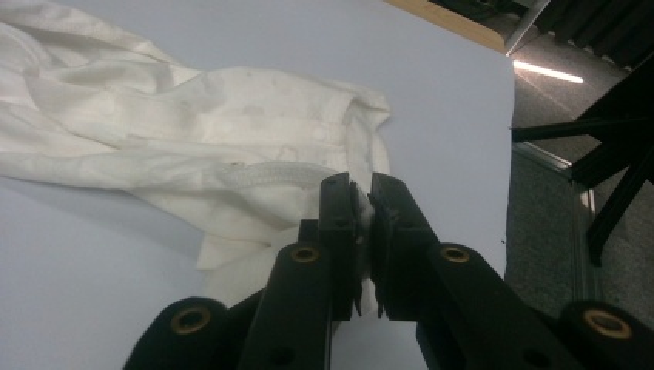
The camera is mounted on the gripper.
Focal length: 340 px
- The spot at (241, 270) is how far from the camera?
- About 6.7 in from the camera.
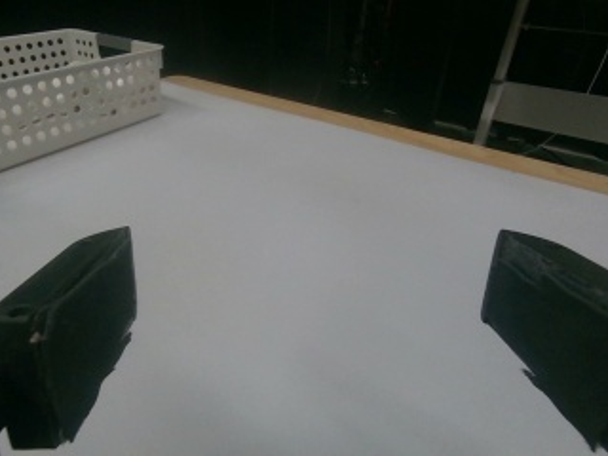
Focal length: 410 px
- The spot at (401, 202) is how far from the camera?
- About 14.6 in from the camera.
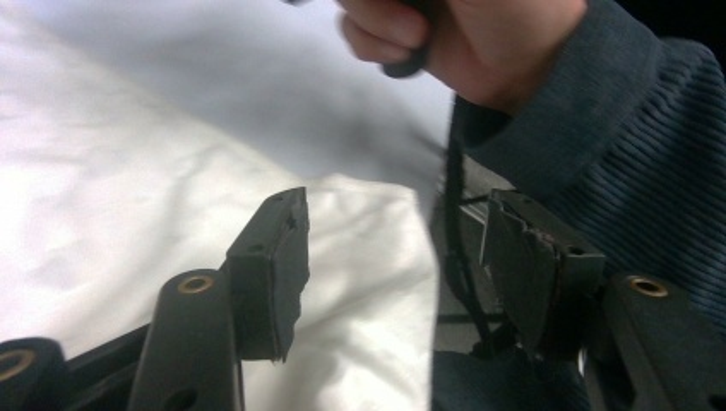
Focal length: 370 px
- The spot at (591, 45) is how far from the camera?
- About 5.9 in from the camera.
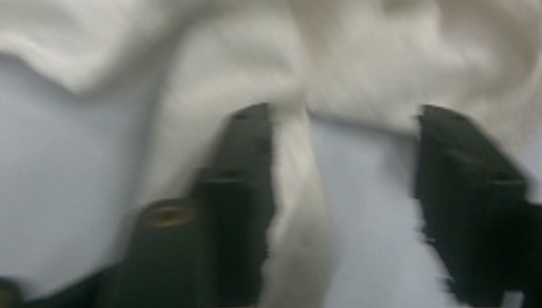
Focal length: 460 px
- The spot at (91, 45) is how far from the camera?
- About 4.9 in from the camera.
